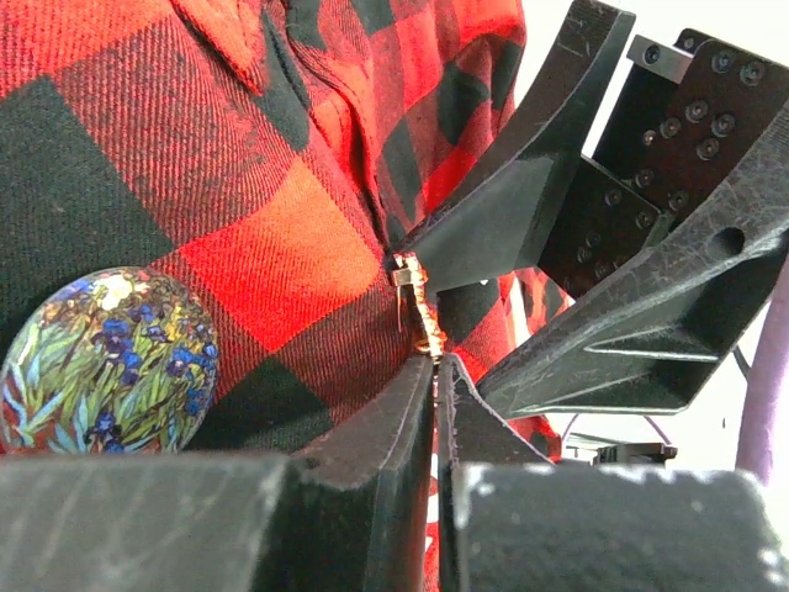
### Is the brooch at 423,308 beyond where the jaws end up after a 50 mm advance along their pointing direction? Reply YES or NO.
NO

